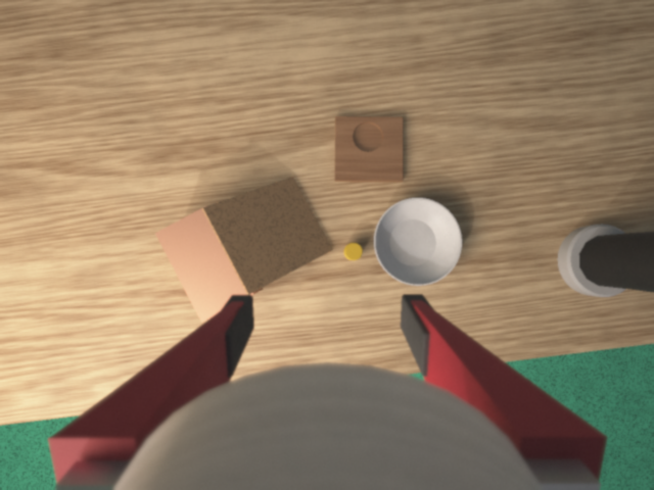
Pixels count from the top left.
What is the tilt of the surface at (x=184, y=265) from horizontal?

0 degrees

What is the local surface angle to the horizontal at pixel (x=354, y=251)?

0 degrees

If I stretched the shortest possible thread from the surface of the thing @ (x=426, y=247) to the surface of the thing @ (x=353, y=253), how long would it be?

1.4 cm

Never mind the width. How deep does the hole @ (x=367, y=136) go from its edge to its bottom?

0.5 cm

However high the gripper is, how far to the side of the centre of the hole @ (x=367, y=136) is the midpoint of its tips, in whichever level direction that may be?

18.7 cm

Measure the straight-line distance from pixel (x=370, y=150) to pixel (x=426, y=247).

14.3 cm

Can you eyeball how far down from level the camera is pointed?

88 degrees

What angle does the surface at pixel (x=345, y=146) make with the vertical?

90 degrees

